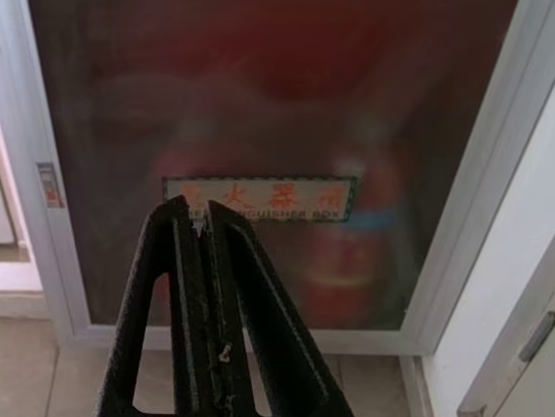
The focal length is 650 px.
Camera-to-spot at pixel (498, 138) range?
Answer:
Measured from the camera, the spot at pixel (498, 138) is 35.0 inches away.
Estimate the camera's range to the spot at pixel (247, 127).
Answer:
Measured from the camera, the spot at pixel (247, 127) is 33.9 inches away.
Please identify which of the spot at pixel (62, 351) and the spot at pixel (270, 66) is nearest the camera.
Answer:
For the spot at pixel (62, 351) versus the spot at pixel (270, 66), closer to the camera is the spot at pixel (270, 66).
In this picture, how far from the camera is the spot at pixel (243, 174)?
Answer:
The picture puts the spot at pixel (243, 174) at a depth of 36.0 inches.
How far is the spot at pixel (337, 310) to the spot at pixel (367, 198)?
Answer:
A straight line from the spot at pixel (337, 310) to the spot at pixel (367, 198) would be 10.0 inches long.
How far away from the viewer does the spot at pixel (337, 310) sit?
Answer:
The spot at pixel (337, 310) sits 44.6 inches from the camera.
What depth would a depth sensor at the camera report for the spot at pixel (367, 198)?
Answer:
Looking through the camera, the spot at pixel (367, 198) is about 37.9 inches away.
